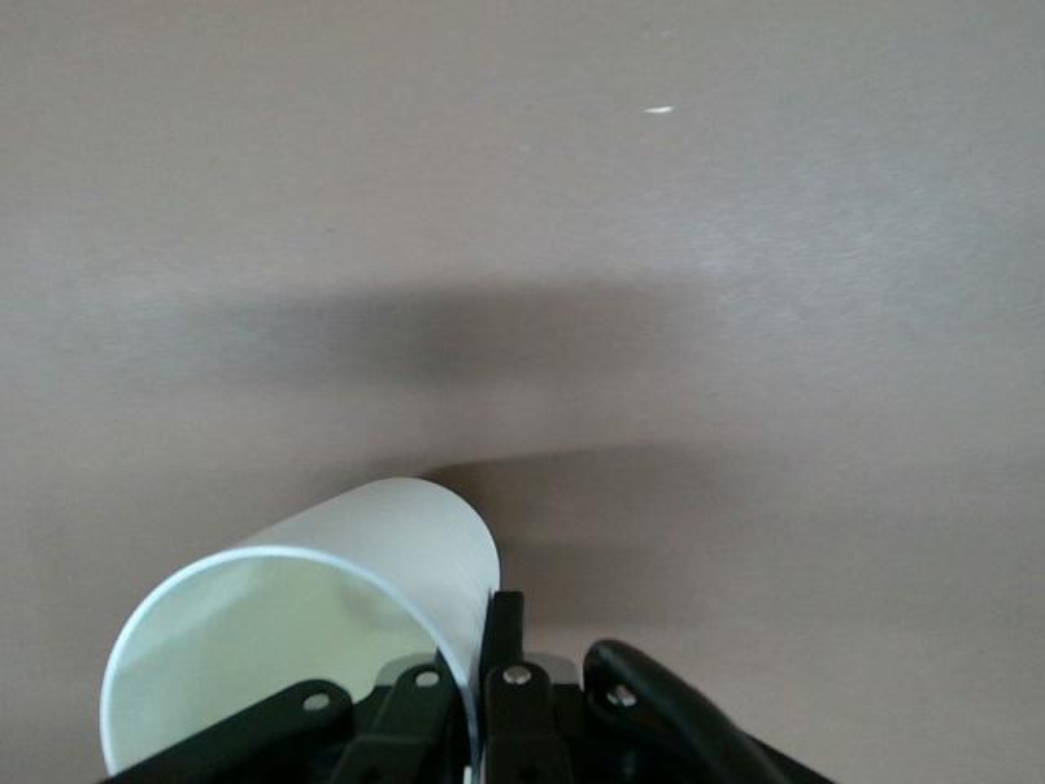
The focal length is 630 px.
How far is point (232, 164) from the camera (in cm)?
19.6
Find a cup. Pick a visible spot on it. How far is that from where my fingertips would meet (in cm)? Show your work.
Where the fingertips would meet: pixel (484, 624), depth ≈ 16.4 cm
Cup: pixel (382, 575), depth ≈ 12.2 cm
Forward = object depth - fingertip depth = 12.2 - 16.4 = -4.2 cm
Right of the fingertips ≈ -1.7 cm
Down from the fingertips ≈ -2.5 cm
Straight-line distance = √(forward² + right² + down²) = √((-4.2)² + (-1.7)² + (-2.5)²) = 5.2 cm
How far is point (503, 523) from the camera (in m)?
0.200
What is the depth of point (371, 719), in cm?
11.0
